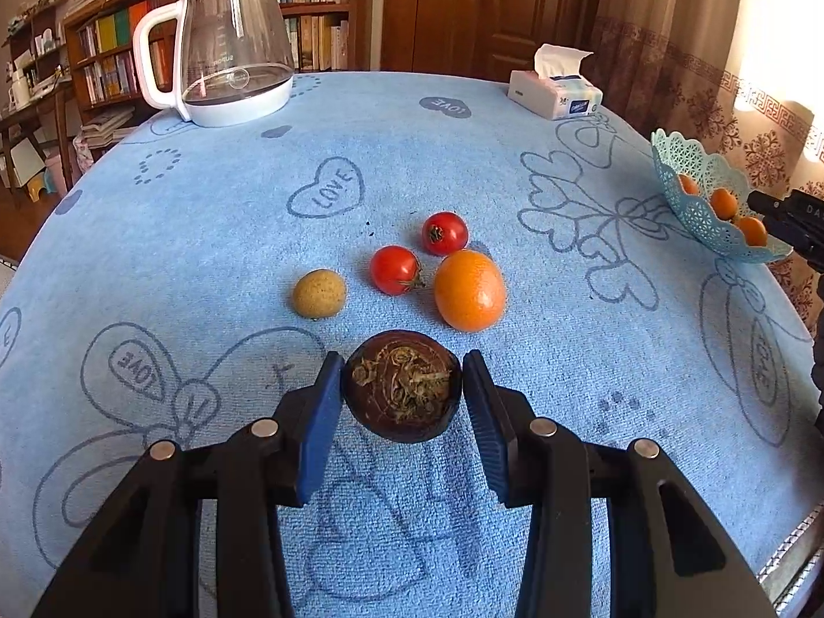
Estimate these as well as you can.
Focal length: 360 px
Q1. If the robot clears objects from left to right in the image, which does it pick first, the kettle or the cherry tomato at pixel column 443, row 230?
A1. The kettle.

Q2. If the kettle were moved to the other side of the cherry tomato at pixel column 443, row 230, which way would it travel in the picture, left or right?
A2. Right.

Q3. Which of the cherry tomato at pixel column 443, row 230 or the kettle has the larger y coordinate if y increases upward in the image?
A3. The kettle.

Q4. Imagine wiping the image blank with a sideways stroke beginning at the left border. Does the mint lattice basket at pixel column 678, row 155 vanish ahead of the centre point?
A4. No.

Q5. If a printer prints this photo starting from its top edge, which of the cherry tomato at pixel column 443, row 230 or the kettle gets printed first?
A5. The kettle.

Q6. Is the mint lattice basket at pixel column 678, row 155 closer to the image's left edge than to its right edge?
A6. No.

